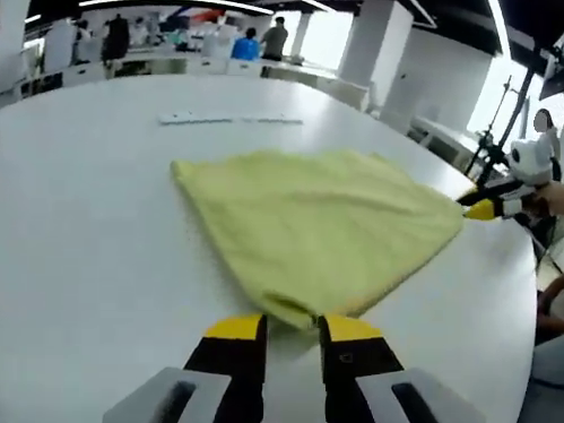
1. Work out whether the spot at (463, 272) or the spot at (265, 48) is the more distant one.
When the spot at (463, 272) and the spot at (265, 48) are compared by camera distance, the farther is the spot at (265, 48).
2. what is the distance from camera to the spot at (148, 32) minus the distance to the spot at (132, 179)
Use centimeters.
The range offset of the spot at (148, 32) beyond the spot at (132, 179) is 344.0 centimeters.
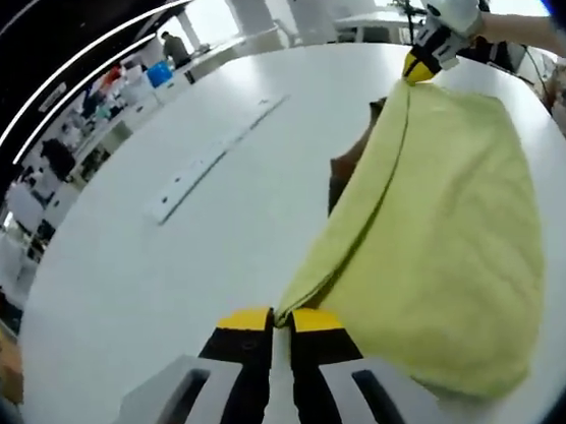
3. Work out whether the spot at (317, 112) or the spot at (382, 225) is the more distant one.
When the spot at (317, 112) and the spot at (382, 225) are compared by camera distance, the farther is the spot at (317, 112).
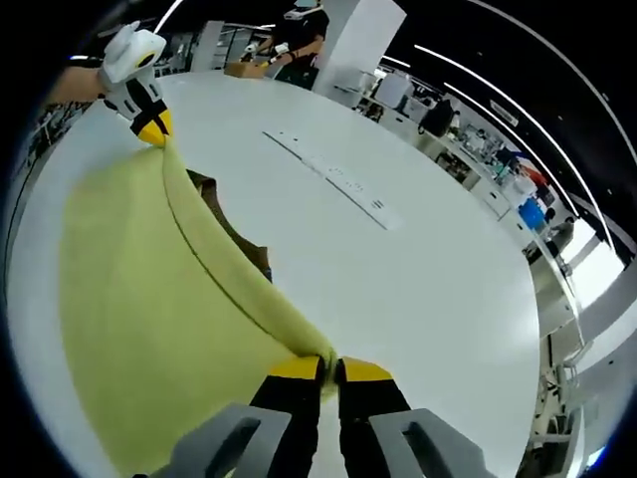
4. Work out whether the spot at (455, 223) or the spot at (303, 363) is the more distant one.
When the spot at (455, 223) and the spot at (303, 363) are compared by camera distance, the farther is the spot at (455, 223).
